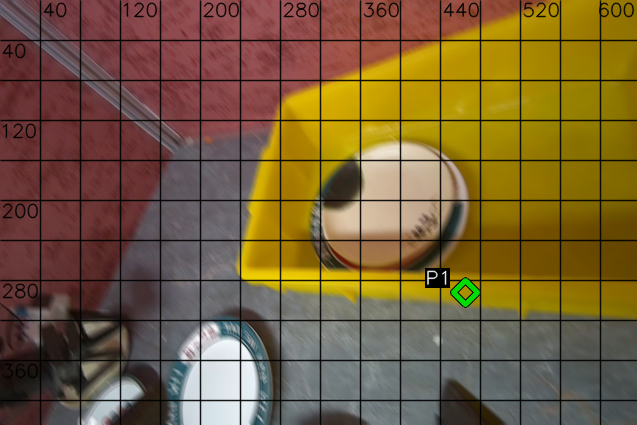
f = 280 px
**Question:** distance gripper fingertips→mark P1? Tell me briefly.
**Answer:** The distance separating mark P1 from the fingertips is 5.9 inches.

